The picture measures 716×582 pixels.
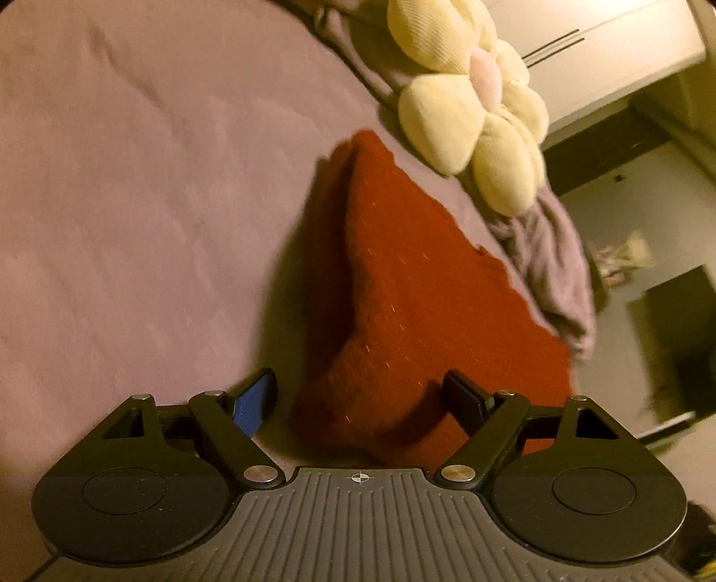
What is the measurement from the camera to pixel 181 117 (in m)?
0.169

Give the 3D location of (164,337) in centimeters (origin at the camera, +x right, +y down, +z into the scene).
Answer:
(-8.2, 1.8, 12.4)

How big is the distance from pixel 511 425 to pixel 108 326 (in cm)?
14.5

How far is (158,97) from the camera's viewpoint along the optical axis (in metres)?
0.158

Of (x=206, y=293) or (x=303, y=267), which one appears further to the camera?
(x=303, y=267)

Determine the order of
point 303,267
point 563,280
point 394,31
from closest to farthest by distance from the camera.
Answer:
1. point 303,267
2. point 394,31
3. point 563,280

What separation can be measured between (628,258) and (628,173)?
1339 millimetres

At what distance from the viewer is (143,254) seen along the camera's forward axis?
12.8 cm

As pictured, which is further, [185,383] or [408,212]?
[408,212]

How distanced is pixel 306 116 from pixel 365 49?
239mm

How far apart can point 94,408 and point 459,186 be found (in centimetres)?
55.6

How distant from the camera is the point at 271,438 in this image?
0.453 ft

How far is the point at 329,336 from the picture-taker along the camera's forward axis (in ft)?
0.486

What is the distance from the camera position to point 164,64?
0.168 m

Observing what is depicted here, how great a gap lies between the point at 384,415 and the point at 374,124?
375 mm

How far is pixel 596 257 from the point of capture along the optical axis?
1.793m

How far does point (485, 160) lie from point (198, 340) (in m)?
0.535

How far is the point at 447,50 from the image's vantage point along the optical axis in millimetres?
399

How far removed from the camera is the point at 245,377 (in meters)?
0.146

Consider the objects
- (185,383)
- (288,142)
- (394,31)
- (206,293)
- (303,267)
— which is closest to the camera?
(185,383)

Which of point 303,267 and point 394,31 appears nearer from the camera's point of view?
point 303,267

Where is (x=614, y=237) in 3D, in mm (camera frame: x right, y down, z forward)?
(2108, -481, 2131)

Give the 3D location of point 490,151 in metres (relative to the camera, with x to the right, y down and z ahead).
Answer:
(0.226, -0.248, 0.505)
